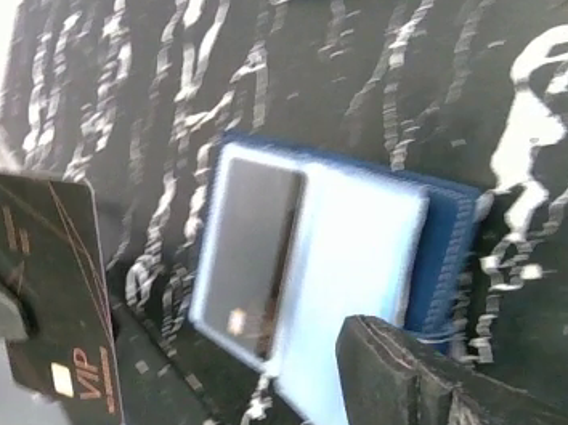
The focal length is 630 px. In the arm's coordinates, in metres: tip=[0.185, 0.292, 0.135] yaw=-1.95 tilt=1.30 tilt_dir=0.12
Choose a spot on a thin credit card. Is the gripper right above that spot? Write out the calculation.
Thin credit card: at (40, 215)
Going straight down, the gripper lands at: (445, 326)
Error right in the image ≈ -0.057 m
Error up in the image ≈ 0.034 m
Image right, in the arm's axes = (cos(yaw), sin(yaw)) = (cos(-1.95), sin(-1.95)) = (-0.370, -0.929)
Image up, in the arm's axes = (-sin(yaw), cos(yaw)) = (0.929, -0.370)
Move = error right * image right + error up * image up = -0.057 * (-0.370, -0.929) + 0.034 * (0.929, -0.370) = (0.053, 0.040) m
Target = tip + move = (0.185, 0.292) + (0.053, 0.040) = (0.238, 0.332) m
Distance to move = sqrt(0.053^2 + 0.040^2) = 0.066 m
Lined up (within 0.02 m)? 0.066 >= 0.02, so no
